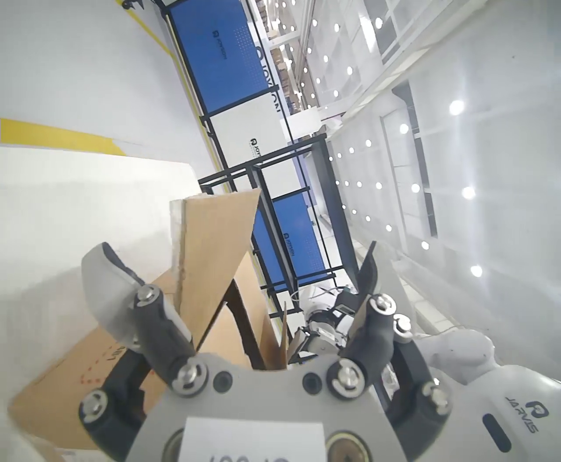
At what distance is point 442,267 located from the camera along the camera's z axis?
185.35 inches

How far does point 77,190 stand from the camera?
26.5 cm

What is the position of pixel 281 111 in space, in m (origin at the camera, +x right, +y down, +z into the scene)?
(0.181, -1.743, 2.923)

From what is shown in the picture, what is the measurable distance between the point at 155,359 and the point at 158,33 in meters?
3.83

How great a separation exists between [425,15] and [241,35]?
300.8 centimetres

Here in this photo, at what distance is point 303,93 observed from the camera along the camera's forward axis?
5.61 metres

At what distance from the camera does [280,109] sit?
292.7cm

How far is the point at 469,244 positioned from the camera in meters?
4.16

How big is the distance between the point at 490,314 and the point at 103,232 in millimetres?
6123

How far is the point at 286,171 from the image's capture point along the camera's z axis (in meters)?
3.02

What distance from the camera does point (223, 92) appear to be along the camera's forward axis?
296.5cm

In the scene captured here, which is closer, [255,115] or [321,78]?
[255,115]

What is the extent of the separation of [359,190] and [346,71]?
10.164ft

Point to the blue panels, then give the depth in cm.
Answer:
[210,57], 285.2 cm

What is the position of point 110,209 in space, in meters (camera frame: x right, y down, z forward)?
(-0.241, -0.038, 0.311)

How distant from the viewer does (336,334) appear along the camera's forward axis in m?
0.43

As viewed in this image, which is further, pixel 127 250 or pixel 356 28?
pixel 356 28

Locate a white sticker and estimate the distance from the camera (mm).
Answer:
(252, 439), 45 mm

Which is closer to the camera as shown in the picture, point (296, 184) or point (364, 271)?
point (364, 271)
